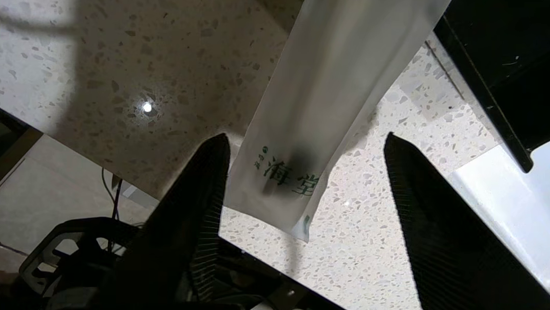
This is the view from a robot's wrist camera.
The depth of point column 377, row 180 is 20 cm.
Relative to the camera, point column 299, row 174 sits at a depth of 11 cm.
From where the picture was taken, the sachet seen at column 332, row 88 is about 10 cm away.
The range from the camera to point column 344, row 286 is 27 cm.
Between point column 62, row 24 and point column 292, row 110, the lens is nearest to point column 292, row 110.
Comparing point column 157, row 66 and point column 291, row 199, the more distant object is point column 157, row 66.
The 3D distance between point column 377, row 180 and the sachet seen at column 332, row 88 comes to 12 cm.
